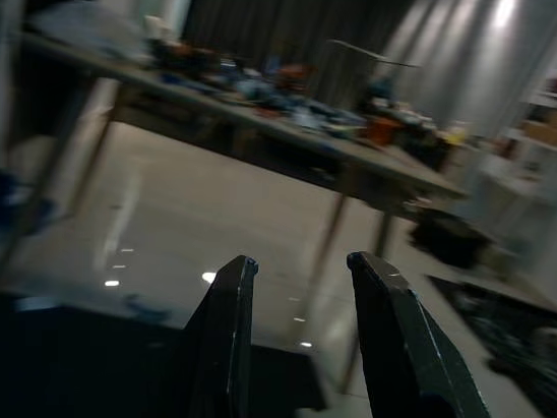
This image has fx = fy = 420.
distance from the surface at (x=197, y=390) to the surface at (x=408, y=317) is roughly 4.0 centimetres
Judging by eye, the surface at (x=408, y=317) is 7.8 centimetres from the camera.
From where the picture was taken, the surface at (x=234, y=361) is about 7.0 centimetres away.
The distance between the lens and the surface at (x=197, y=390) is 6.5 centimetres.
The camera sees the surface at (x=401, y=302) at a depth of 8.1 centimetres.
The distance between the camera and the surface at (x=427, y=343) comes out to 7.3 centimetres.
The surface at (x=48, y=175) appears at a camera distance of 91.0 centimetres.
In camera coordinates, the surface at (x=71, y=122) has a depth of 90.4 centimetres.
